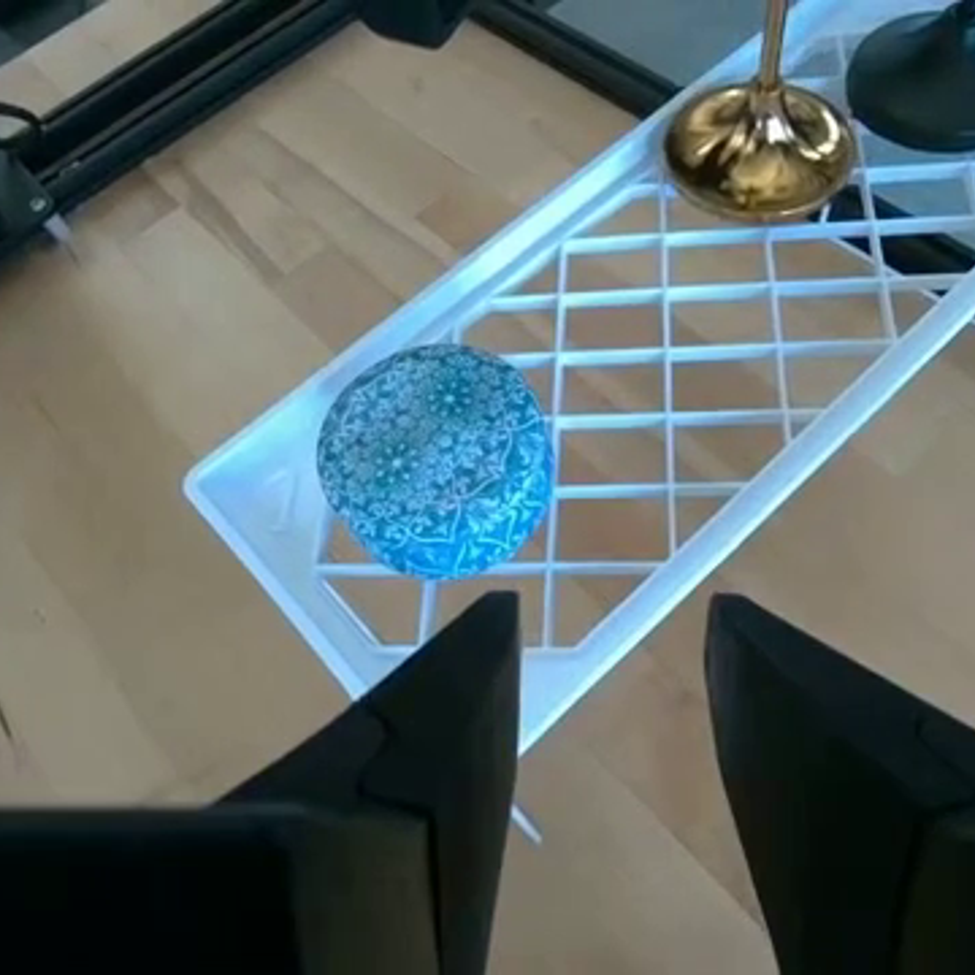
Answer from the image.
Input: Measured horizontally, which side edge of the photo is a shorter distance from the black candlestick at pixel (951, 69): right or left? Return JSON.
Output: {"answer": "right"}
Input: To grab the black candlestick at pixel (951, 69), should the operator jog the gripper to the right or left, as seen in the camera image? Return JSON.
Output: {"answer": "right"}
